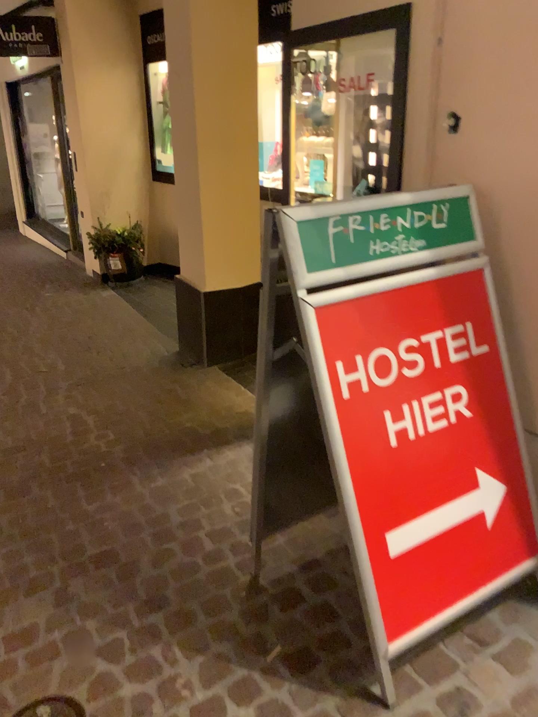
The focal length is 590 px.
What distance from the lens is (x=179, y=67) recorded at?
3.17 m

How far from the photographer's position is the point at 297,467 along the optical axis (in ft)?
7.48

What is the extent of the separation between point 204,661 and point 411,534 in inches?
26.4

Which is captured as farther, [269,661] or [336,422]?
[269,661]

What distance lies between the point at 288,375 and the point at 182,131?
1.58m

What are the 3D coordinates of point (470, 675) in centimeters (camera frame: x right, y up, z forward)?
(51, -81, 148)

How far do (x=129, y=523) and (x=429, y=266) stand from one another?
4.83 ft

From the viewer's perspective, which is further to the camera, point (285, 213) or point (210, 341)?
point (210, 341)

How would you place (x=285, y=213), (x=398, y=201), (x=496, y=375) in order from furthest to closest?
(x=496, y=375) → (x=398, y=201) → (x=285, y=213)

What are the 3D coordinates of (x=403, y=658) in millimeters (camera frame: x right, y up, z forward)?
(335, -759, 1463)

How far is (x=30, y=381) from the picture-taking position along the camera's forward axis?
147 inches

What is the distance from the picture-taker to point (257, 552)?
203cm

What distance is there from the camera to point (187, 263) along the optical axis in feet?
11.6

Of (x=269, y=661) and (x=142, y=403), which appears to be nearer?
(x=269, y=661)

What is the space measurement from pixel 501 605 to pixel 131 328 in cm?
362

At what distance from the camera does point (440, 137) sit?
1.74 m

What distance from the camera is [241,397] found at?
331 centimetres

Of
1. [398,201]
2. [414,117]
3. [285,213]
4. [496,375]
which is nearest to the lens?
[285,213]

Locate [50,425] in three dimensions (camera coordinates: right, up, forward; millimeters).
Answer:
(-1142, -394, 3115)

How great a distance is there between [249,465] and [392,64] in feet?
5.31

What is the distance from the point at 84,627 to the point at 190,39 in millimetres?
2768

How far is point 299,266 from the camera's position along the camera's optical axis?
4.25ft

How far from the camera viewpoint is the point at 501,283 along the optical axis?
1.64m
